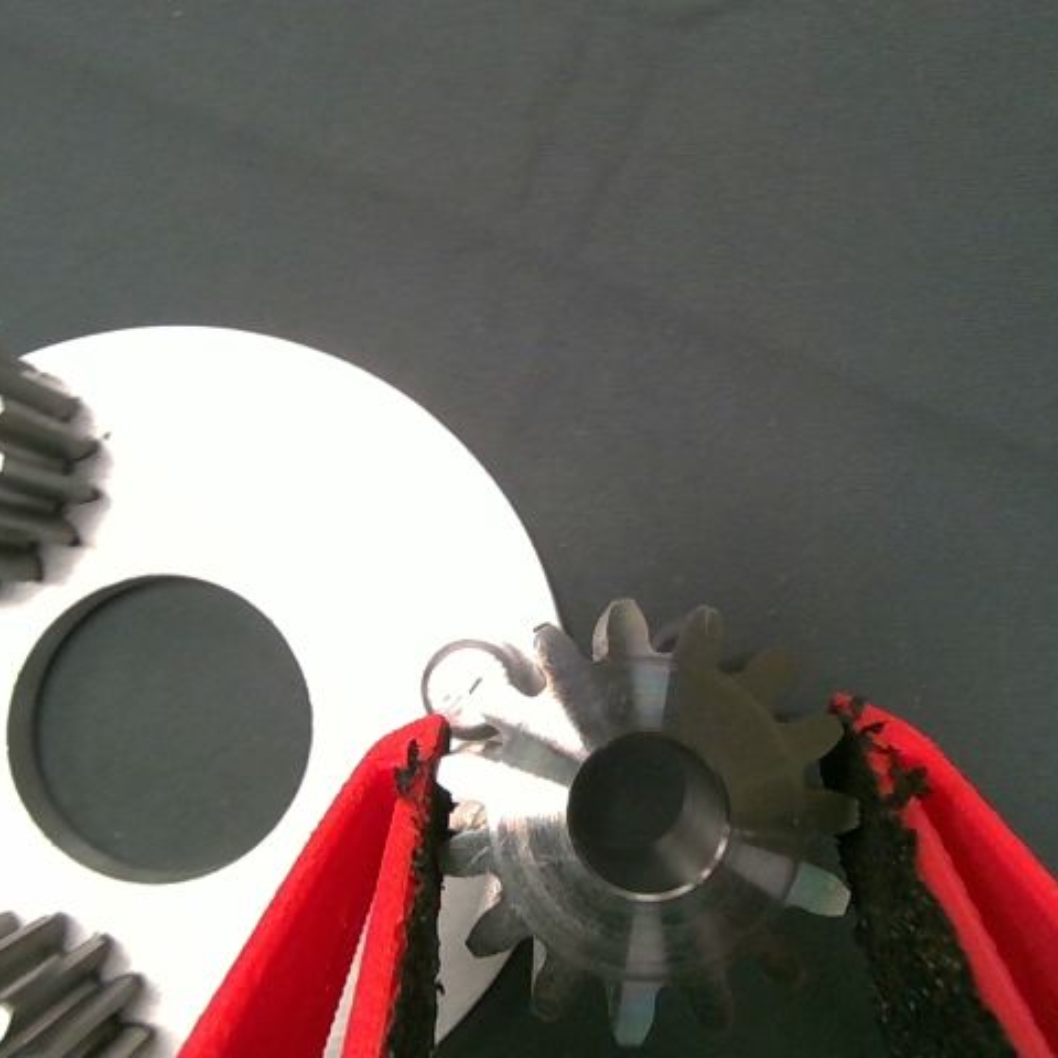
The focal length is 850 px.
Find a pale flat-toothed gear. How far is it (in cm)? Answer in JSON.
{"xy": [646, 821], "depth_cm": 8.3}
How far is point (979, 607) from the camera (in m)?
0.159
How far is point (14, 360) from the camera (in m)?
0.136
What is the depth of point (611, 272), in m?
0.165
